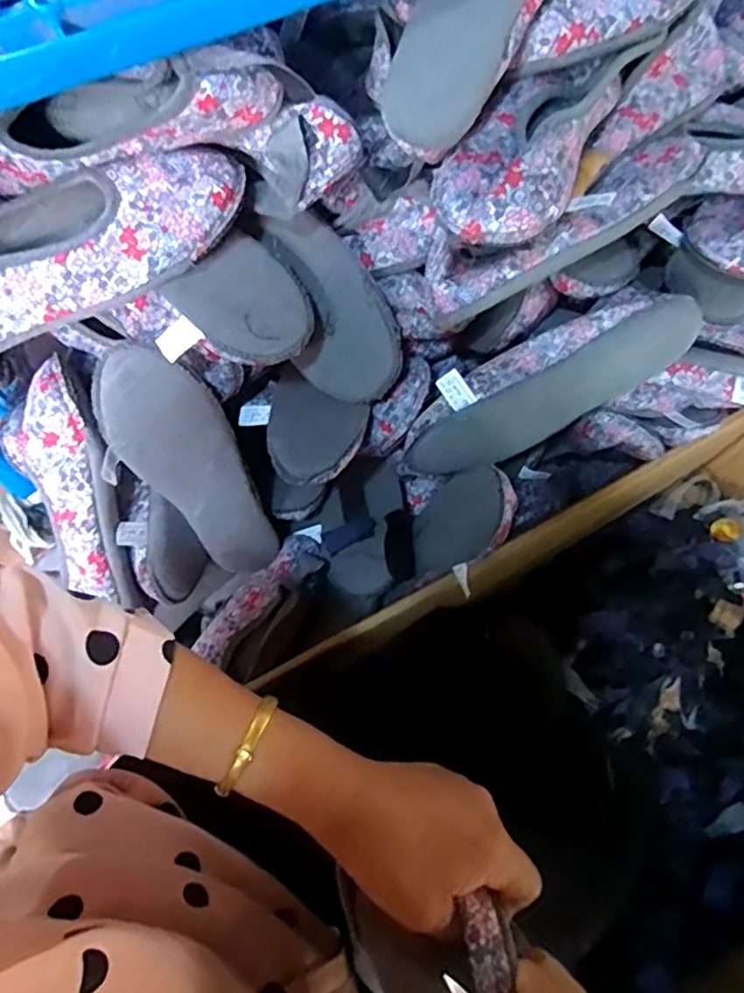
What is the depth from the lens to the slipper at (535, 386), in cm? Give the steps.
Edge pixels: (405, 464), (693, 300)
Real span parallel to the image plane ≈ 28.2 cm
Span in the image = √((693 − 405)² + (464 − 300)²) = 331 px
Focal length ≈ 650 px
Distance = focal length × real span ÷ span in the image = 650 × 28.2 ÷ 331 = 55.4 cm
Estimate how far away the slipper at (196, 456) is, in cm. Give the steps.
Edge pixels: (101, 359), (279, 549)
Real span parallel to the image plane ≈ 23.3 cm
Span in the image = √((279 − 101)² + (549 − 359)²) = 260 px
Distance = focal length × real span ÷ span in the image = 650 × 23.3 ÷ 260 = 58.2 cm
